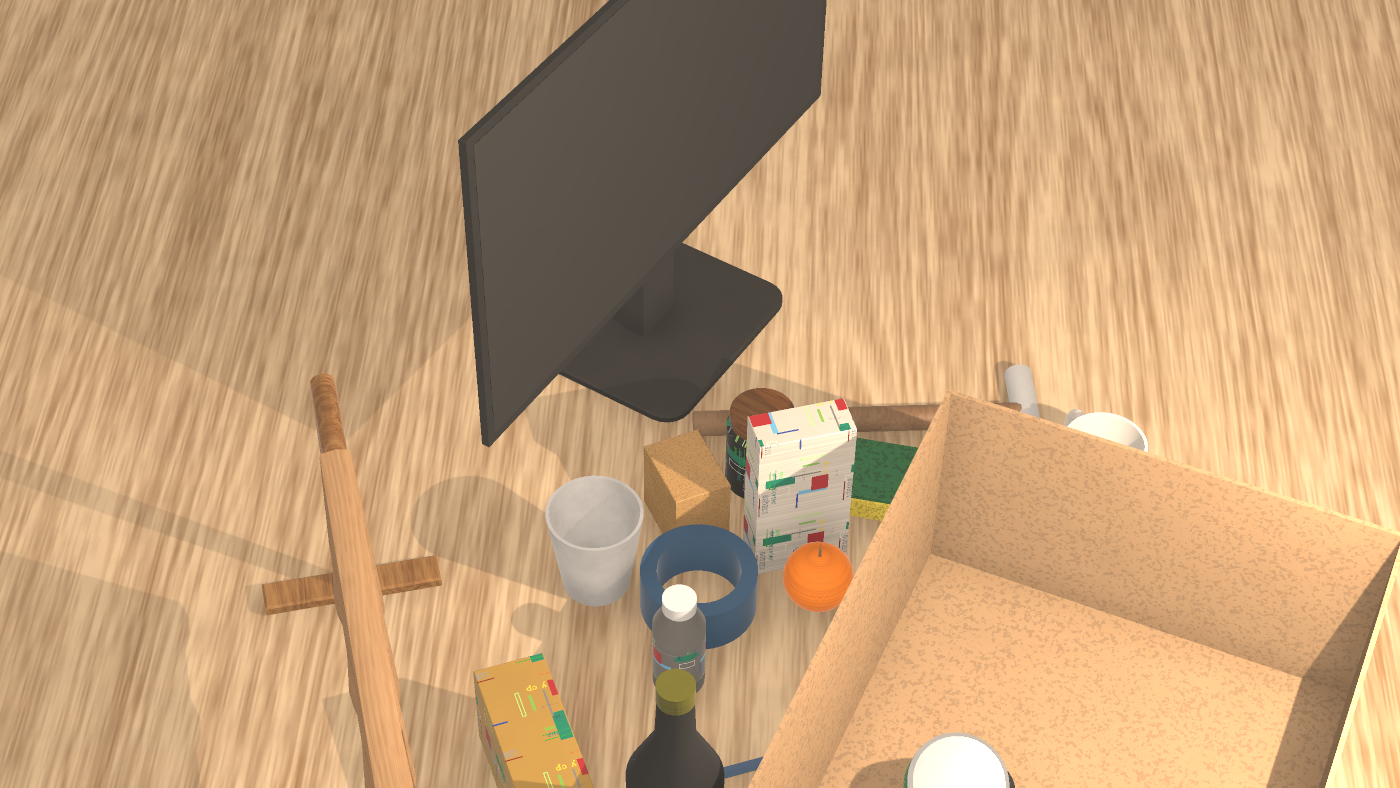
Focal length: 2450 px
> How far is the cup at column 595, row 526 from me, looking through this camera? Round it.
2.2 m
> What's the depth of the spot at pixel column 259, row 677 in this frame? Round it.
2.2 m
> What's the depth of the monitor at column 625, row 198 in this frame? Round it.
2.2 m
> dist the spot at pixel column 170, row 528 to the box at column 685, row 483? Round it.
0.5 m
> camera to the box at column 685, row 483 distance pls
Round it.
2.2 m
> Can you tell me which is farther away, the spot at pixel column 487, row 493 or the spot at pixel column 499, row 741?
The spot at pixel column 487, row 493
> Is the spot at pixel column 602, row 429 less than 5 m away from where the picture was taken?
Yes
